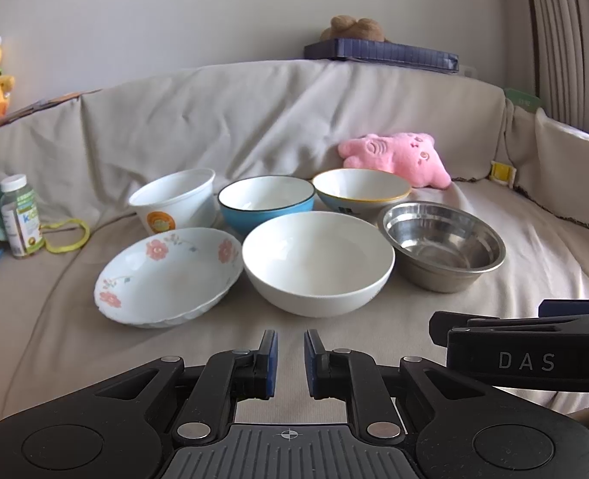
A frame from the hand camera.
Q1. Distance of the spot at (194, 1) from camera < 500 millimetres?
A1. No.

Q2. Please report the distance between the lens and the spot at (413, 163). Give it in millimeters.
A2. About 645 millimetres.

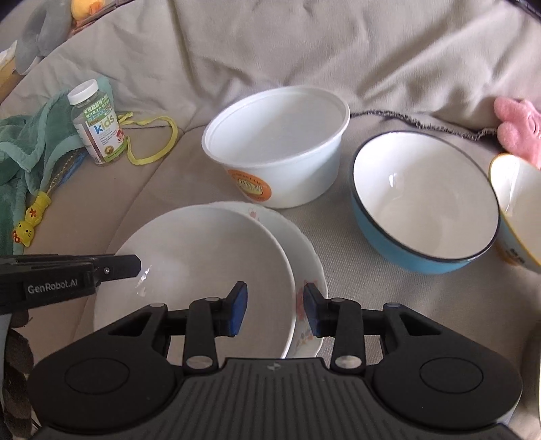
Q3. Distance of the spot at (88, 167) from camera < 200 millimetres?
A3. No.

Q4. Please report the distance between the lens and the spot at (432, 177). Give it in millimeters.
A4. About 213 millimetres.

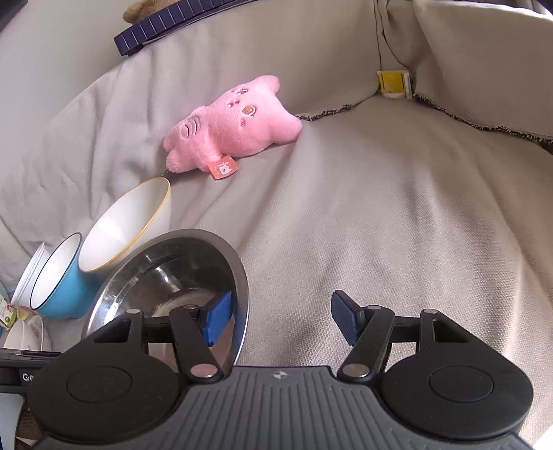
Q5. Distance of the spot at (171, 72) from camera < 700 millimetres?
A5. Yes.

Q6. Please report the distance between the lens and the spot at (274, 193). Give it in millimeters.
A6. About 290 millimetres.

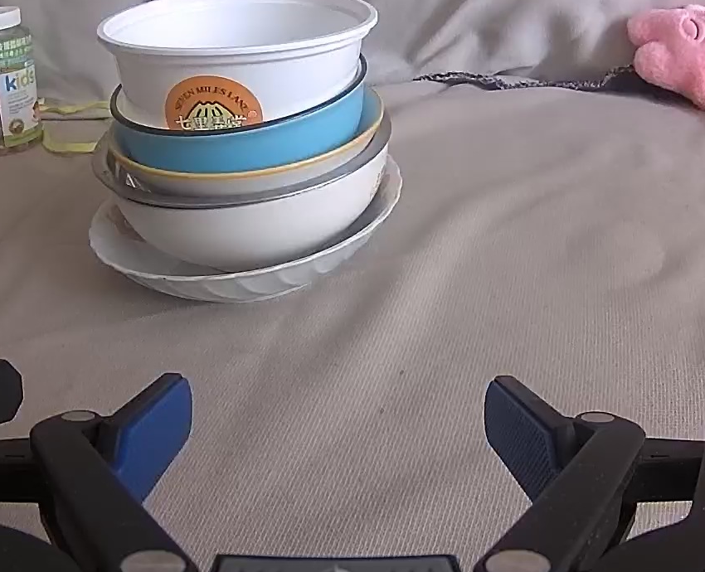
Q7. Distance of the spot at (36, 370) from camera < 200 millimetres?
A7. No.

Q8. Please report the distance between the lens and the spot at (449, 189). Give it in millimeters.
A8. About 421 millimetres.

